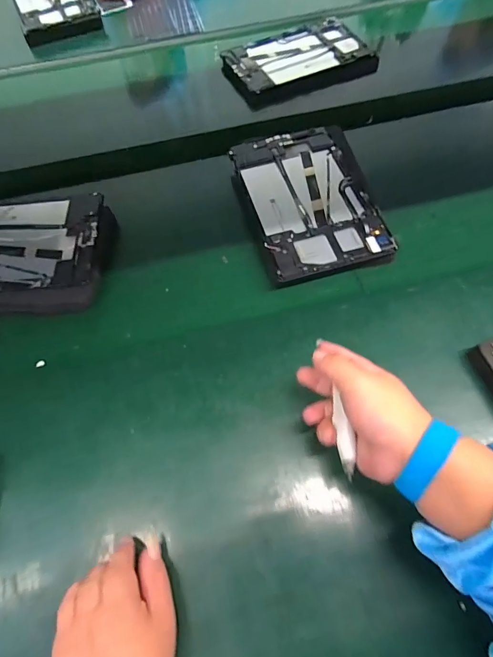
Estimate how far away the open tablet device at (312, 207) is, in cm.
49.3
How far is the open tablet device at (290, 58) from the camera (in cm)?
67.6
